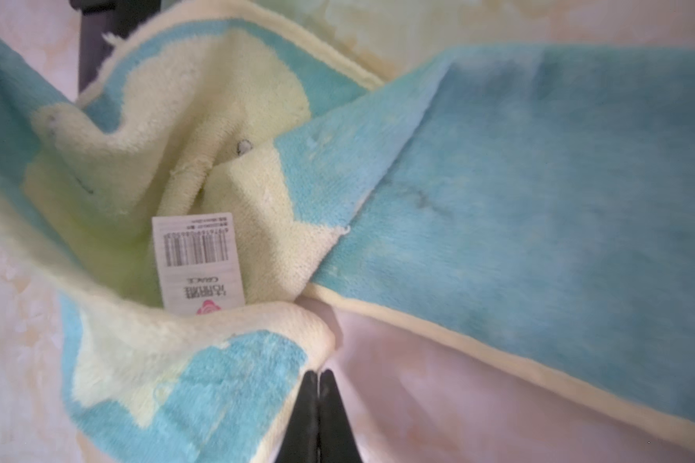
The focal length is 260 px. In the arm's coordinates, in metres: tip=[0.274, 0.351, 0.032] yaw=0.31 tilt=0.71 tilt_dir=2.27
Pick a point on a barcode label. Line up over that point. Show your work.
Barcode label: pixel (192, 248)
Where the gripper would land: (328, 369)
Gap right in the picture ~ -0.046 m
Gap up in the picture ~ 0.047 m
Picture right, in the arm's axes = (cos(yaw), sin(yaw)) = (cos(0.31), sin(0.31)) = (0.952, 0.305)
Picture up, in the arm's axes = (-sin(yaw), cos(yaw)) = (-0.305, 0.952)
Move = gap right * picture right + gap up * picture up = -0.046 * (0.952, 0.305) + 0.047 * (-0.305, 0.952) = (-0.058, 0.031) m
New position = tip + move = (0.274, 0.351) + (-0.058, 0.031) = (0.216, 0.382) m
Distance to move = sqrt((-0.058)**2 + 0.031**2) = 0.066 m
Lined up before the move (within 0.02 m)? 0.066 >= 0.02, so no
